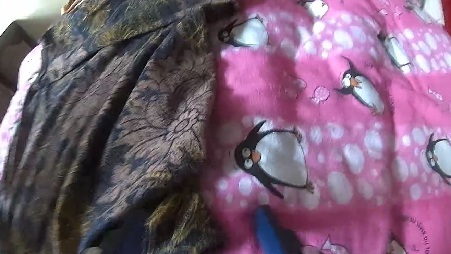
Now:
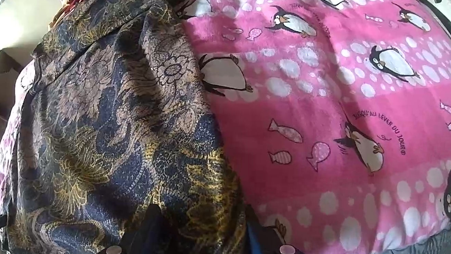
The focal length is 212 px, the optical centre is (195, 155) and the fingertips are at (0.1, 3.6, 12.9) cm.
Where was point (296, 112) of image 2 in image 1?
[352, 227]
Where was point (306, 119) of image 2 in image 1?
[359, 237]
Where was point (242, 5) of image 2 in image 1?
[304, 42]
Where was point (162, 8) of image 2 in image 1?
[197, 21]
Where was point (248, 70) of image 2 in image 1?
[311, 157]
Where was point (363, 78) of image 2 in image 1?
[415, 176]
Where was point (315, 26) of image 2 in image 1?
[383, 98]
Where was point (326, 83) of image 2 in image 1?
[385, 186]
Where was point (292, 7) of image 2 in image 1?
[365, 65]
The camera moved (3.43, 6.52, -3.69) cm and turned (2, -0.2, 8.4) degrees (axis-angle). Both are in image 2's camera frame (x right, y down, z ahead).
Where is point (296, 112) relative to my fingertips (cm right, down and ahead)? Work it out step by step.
Match in image 1: (352, 227)
Lens distortion: too large to triangulate
Depth by eye ≈ 13.8 cm
Right of the camera ≈ 7.3 cm
Down from the camera ≈ -3.1 cm
From the fingertips = (right, down, depth) − fingertips = (7.3, -3.1, 13.8) − (0.1, 3.6, 12.9) = (7.2, -6.7, 0.9) cm
Would the fingertips close on that exact spot? no
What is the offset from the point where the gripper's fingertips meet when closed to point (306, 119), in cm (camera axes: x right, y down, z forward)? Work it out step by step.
Match in image 1: (359, 237)
Lens distortion: too large to triangulate
Depth by eye ≈ 13.5 cm
Right of the camera ≈ 7.9 cm
Down from the camera ≈ -2.6 cm
From the fingertips = (right, down, depth) − fingertips = (7.9, -2.6, 13.5) − (0.1, 3.6, 12.9) = (7.8, -6.2, 0.6) cm
Would the fingertips close on that exact spot? no
